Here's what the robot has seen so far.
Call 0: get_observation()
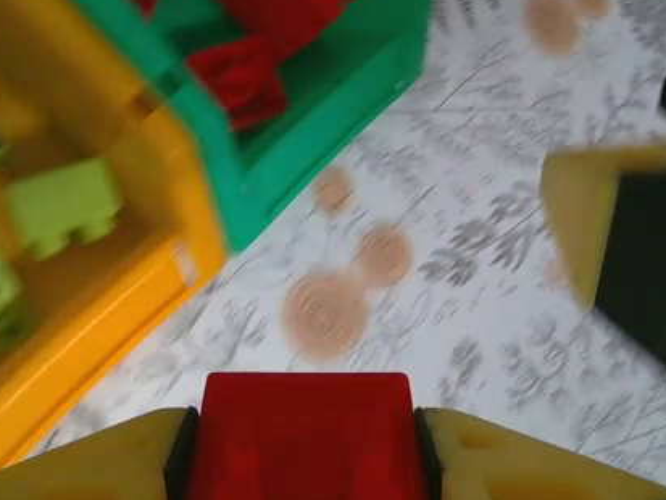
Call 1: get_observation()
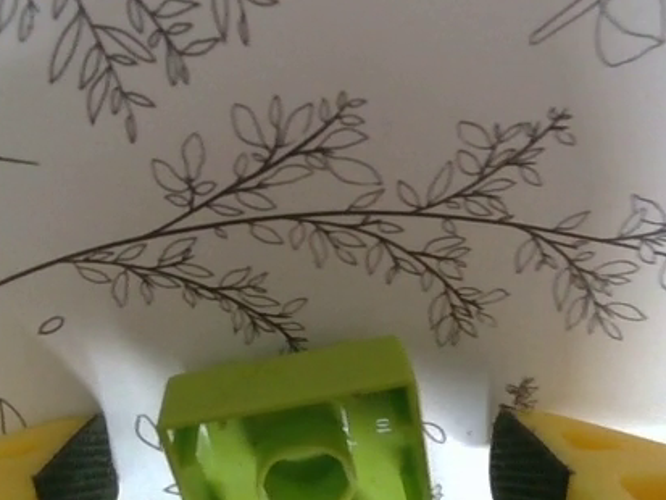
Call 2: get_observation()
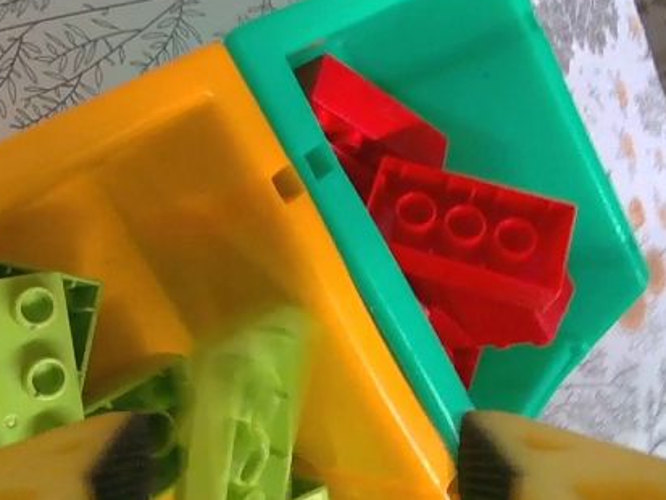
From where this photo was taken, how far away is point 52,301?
Its depth is about 14.2 centimetres.
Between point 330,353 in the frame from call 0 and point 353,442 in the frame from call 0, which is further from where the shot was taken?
It's point 330,353 in the frame from call 0.
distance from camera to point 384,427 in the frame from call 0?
About 8.5 centimetres.
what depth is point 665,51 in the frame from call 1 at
Close to 7.7 centimetres.
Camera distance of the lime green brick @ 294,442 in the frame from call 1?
About 8.2 centimetres.
